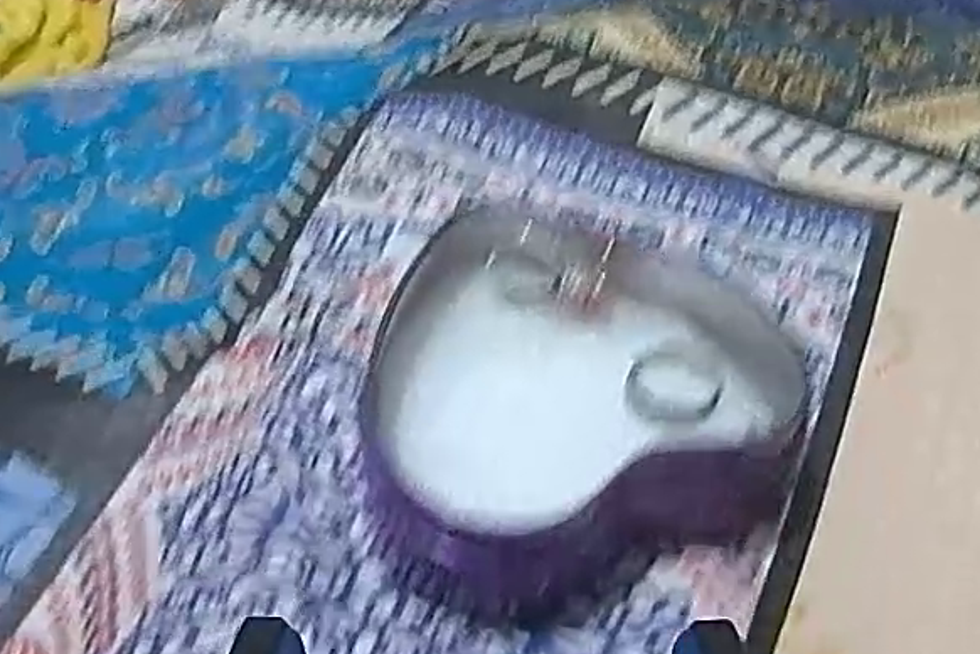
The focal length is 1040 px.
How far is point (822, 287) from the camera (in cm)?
28.5
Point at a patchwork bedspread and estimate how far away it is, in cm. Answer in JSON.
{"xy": [888, 22], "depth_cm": 36.8}
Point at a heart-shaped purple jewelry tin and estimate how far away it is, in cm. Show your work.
Location: (578, 402)
Opposite edges: (369, 372), (784, 495)
Size in the image = √((784 - 369)² + (495 - 372)²) = 433 px
Actual size ≈ 9.7 cm
Depth = focal length · actual size / size in the image = 1040 · 9.7 / 433 = 23.3 cm
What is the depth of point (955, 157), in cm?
31.3
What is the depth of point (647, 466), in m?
0.21
